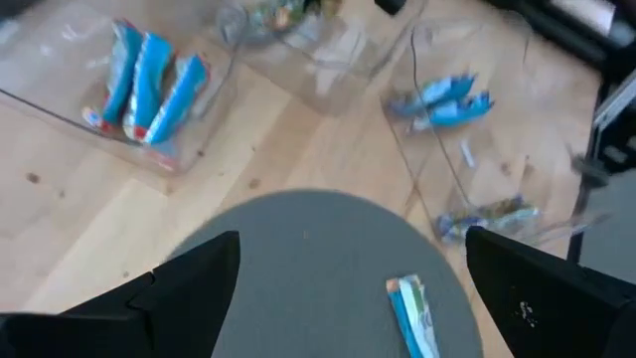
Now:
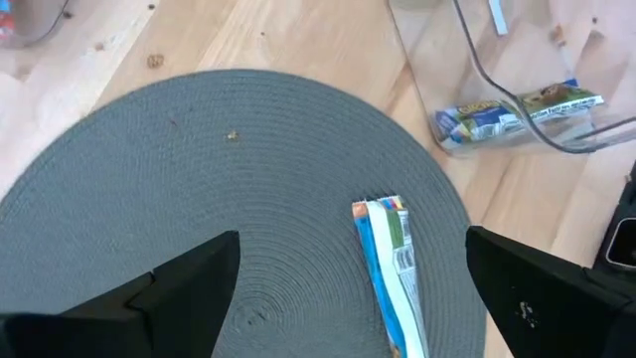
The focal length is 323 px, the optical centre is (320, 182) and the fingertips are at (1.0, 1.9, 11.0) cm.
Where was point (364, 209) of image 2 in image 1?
[396, 284]
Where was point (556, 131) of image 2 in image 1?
[513, 231]
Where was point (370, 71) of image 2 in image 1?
[392, 190]
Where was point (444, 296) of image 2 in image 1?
[455, 351]
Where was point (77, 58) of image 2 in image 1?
[205, 181]
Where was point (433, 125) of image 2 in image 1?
[436, 227]
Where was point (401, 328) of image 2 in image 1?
out of view
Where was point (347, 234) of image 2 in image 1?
[384, 306]
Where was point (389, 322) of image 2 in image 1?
out of view
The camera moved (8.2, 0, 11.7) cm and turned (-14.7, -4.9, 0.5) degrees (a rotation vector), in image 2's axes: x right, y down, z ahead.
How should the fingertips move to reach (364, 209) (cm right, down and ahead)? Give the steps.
Same point in image 1: (396, 284)
Lens distortion: small
Corrected for the turn = (396, 284) rotated by (14.7, 4.9, -0.5) degrees = (422, 198)
Disparity in x = 422 - 364 = 58 px
Pixels from centre = 422 - 320 = 102 px
Depth = (focal length * move right - pixels from centre * move ahead) / disparity = (323 * 8.2 - 102 * 11.7) / 58 = (2648.6 - 1193.4) / 58 = 1455.2 / 58 = 25.1 cm
Right of the camera = (x - centre x) * depth / focal length = (364 - 320) * 25.1 / 323 = 3.4 cm
Down from the camera = (y - centre y) * depth / focal length = (209 - 182) * 25.1 / 323 = 2.1 cm
Offset = (right, down, depth) - fingertips = (3.4, 2.1, 25.1) - (1.0, 1.9, 11.0) = (2.4, 0.2, 14.1) cm
Is that point where the fingertips would close? no
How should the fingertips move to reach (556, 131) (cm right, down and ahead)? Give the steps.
Same point in image 1: (513, 231)
Lens distortion: small, but there's too little parallax to triangulate reliably
Depth ~ 27.7 cm
Right of the camera ~ 20.5 cm
Down from the camera ~ -4.4 cm
Offset = (right, down, depth) - fingertips = (20.5, -4.4, 27.7) - (1.0, 1.9, 11.0) = (19.5, -6.3, 16.7) cm
Is that point where the fingertips would close? no
